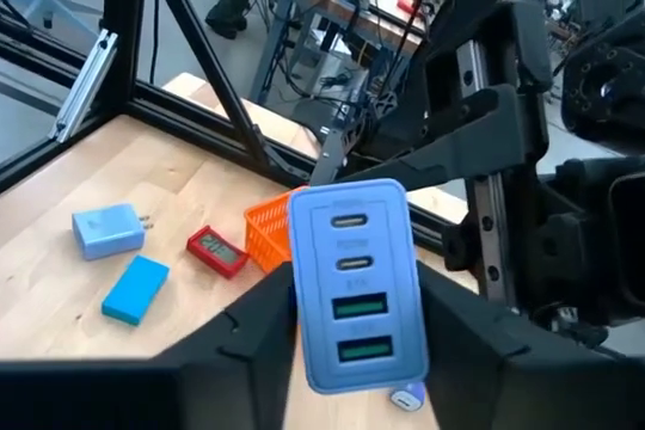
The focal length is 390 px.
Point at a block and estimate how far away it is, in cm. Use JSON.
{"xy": [130, 298], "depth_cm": 34.8}
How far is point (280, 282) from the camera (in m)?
0.090
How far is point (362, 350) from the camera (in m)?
0.086
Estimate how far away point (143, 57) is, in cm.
64.4
